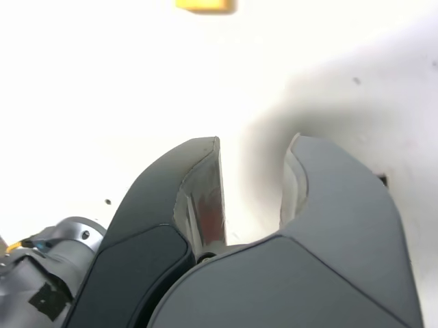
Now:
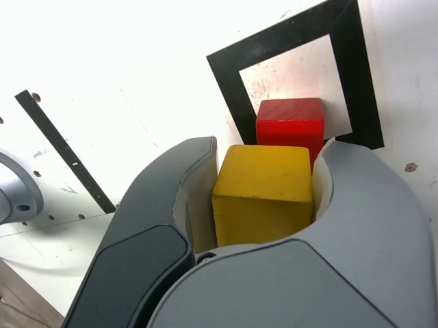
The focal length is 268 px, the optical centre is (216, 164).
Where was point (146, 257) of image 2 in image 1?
on the gripper
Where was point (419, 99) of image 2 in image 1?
[415, 230]
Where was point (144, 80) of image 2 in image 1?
[239, 196]
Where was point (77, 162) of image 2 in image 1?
hidden
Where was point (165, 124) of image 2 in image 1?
[246, 222]
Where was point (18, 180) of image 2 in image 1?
hidden
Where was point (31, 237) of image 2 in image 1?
hidden
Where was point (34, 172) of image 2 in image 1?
hidden
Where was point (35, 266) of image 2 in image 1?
hidden
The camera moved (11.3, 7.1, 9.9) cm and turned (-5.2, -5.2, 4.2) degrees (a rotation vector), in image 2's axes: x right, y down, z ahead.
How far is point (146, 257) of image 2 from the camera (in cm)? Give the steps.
Match in image 1: it moves with the camera, so can't triangulate
Depth ≈ 6.7 cm
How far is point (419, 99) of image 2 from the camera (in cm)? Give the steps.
Match in image 1: (415, 230)
Lens distortion: small
With the camera's turn undone = (415, 230) rotated by (5.2, 5.2, -4.2) degrees = (456, 192)
Parallax in y = 192 − 99 = 93 px
Pixels from centre = 192 − 164 = 28 px
Depth = (focal length × move down − pixels from centre × move ahead) / parallax = (268 × 7.1 − 28 × 9.9) / 93 = (1902.8 − 277.2) / 93 = 1625.6 / 93 = 17.5 cm
